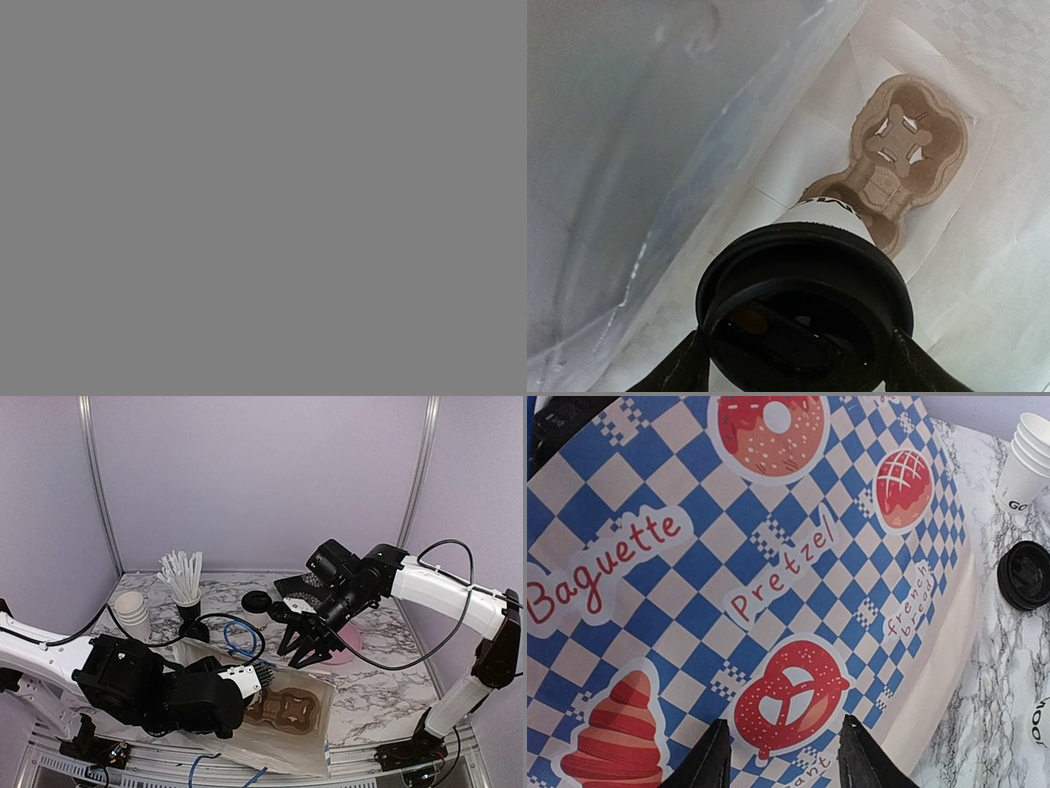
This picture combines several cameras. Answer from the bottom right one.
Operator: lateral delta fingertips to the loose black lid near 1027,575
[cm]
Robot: That's 33.2 centimeters to the right.
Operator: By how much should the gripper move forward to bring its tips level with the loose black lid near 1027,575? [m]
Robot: I'd say 0.197 meters.
